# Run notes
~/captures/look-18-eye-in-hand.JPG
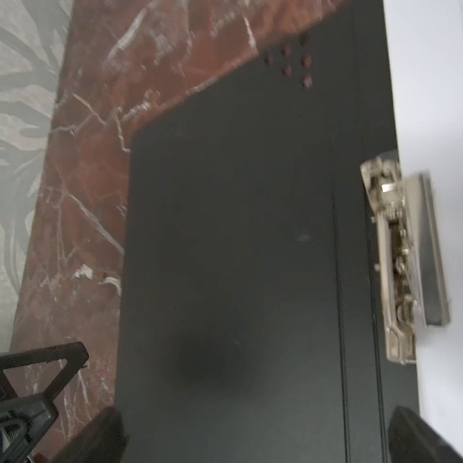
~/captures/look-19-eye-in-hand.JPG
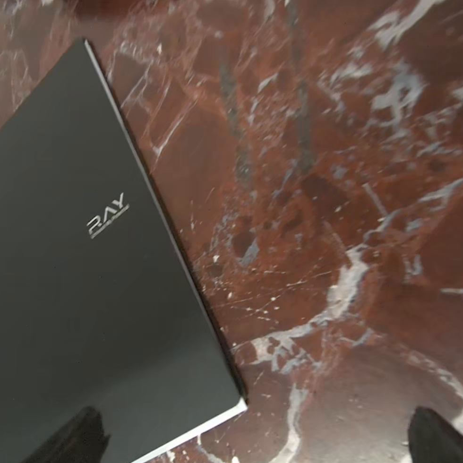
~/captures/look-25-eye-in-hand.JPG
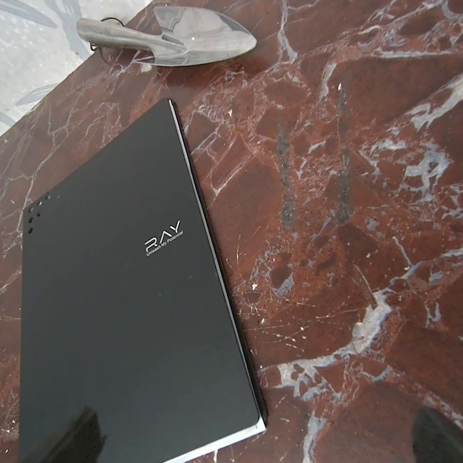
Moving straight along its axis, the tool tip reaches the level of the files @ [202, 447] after 77 millimeters.
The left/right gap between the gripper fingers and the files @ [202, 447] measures 33 millimeters to the left.
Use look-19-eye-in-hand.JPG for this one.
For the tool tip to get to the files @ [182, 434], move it 45 millimeters to the left, 117 millimeters down and 75 millimeters forward.
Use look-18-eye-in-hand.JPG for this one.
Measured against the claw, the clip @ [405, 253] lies right.
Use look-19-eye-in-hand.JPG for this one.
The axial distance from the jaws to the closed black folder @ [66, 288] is 165 millimeters.
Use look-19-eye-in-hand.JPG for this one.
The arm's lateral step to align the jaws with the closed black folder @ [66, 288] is 155 millimeters to the left.
